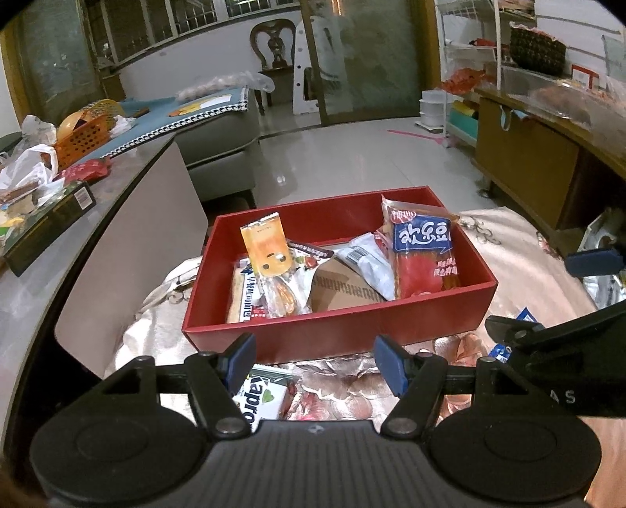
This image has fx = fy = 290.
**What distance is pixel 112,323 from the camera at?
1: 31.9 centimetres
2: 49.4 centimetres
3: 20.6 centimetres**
1

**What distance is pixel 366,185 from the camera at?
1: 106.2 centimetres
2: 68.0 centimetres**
1

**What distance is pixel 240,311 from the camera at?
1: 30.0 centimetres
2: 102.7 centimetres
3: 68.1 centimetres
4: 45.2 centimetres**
1

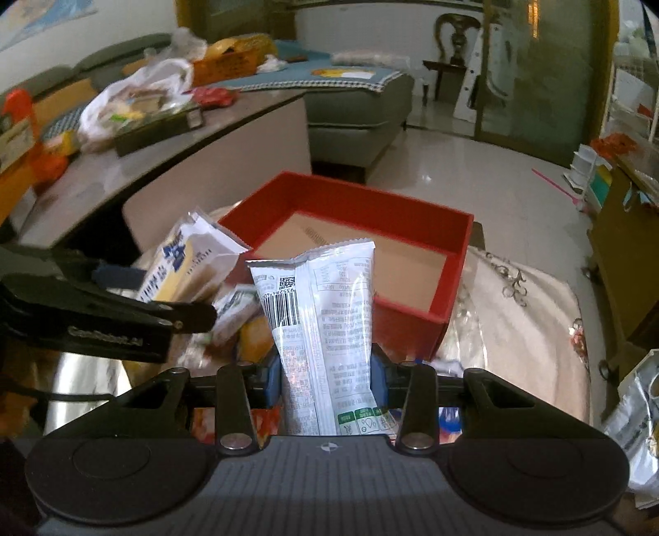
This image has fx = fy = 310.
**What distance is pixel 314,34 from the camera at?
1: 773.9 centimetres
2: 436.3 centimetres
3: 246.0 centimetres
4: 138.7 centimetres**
3

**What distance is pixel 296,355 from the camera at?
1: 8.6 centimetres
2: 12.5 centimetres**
2

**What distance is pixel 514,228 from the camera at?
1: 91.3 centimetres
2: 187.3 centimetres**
1

